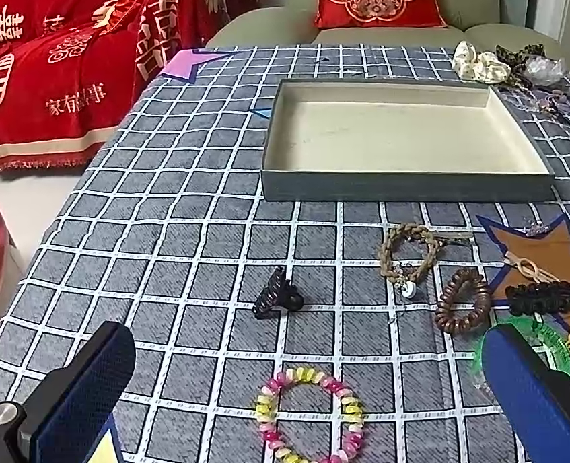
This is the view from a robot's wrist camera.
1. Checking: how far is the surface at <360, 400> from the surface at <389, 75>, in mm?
About 508 mm
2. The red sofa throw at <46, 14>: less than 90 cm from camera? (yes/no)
No
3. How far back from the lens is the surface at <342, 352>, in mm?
About 271 mm
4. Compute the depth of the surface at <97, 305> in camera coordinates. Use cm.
About 30.8 cm
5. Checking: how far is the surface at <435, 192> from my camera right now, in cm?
About 36.5 cm
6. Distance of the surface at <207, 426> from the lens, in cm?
About 23.6 cm
